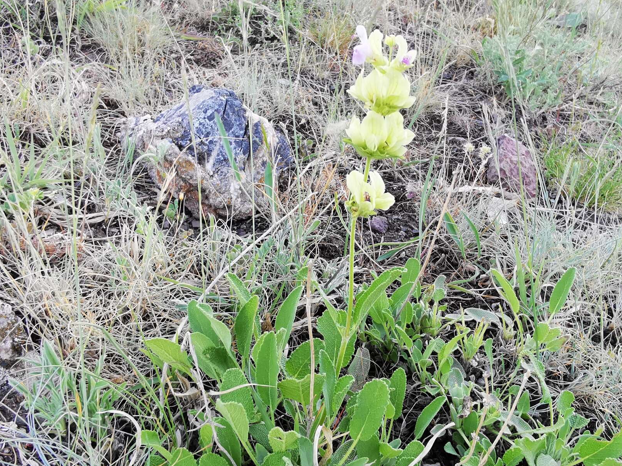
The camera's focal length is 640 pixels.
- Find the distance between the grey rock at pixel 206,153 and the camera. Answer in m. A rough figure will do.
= 0.73
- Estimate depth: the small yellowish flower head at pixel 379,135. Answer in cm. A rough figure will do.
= 43
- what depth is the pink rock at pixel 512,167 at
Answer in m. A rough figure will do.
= 0.85
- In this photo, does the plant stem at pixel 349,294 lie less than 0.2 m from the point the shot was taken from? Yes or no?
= No
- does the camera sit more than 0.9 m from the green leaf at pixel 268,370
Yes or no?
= No
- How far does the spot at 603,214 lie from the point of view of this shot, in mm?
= 824
